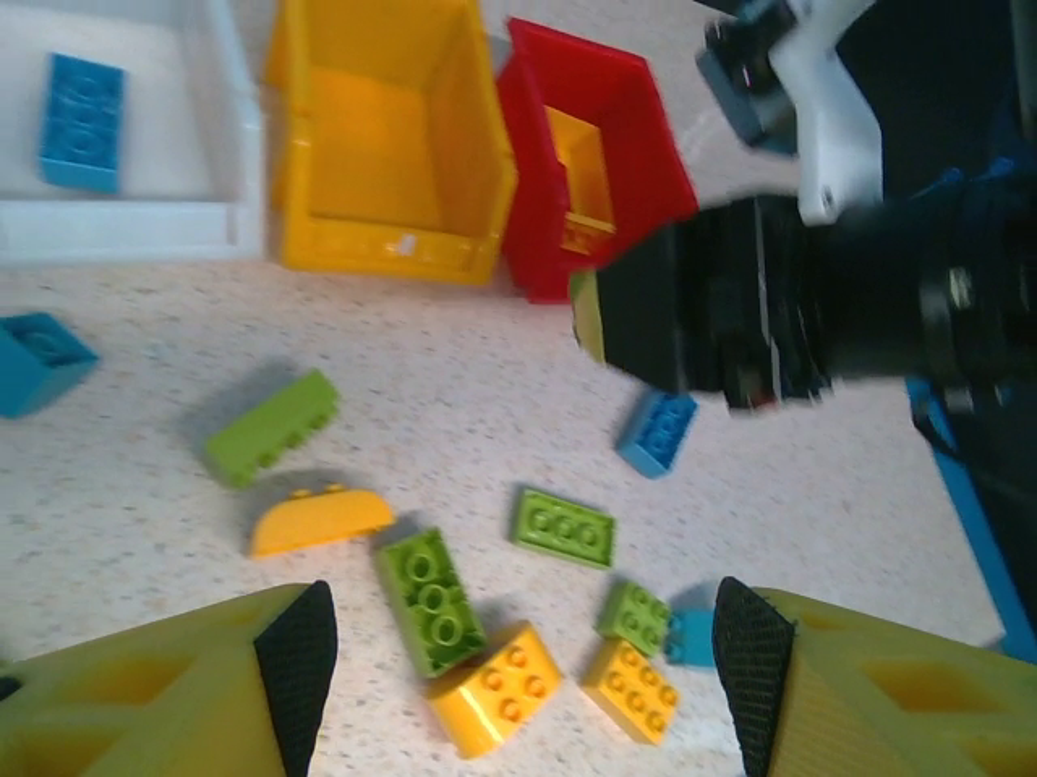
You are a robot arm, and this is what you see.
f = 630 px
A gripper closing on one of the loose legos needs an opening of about 3.3cm.
